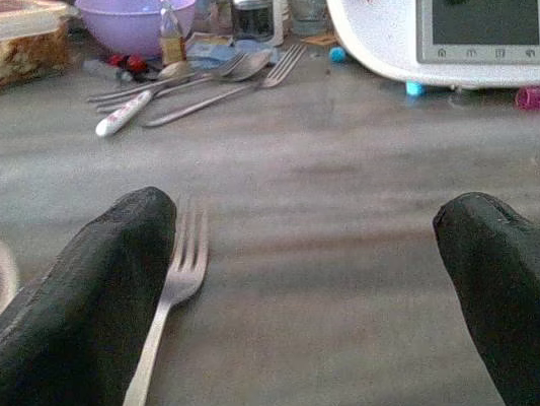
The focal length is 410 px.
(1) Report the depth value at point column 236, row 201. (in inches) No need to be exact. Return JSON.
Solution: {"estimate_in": 9}
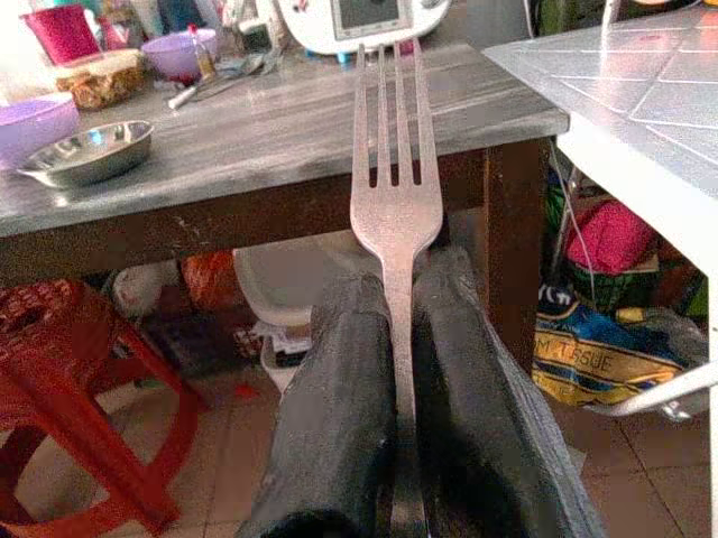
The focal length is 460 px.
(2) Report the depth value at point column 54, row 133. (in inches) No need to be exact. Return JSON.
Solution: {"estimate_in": 20}
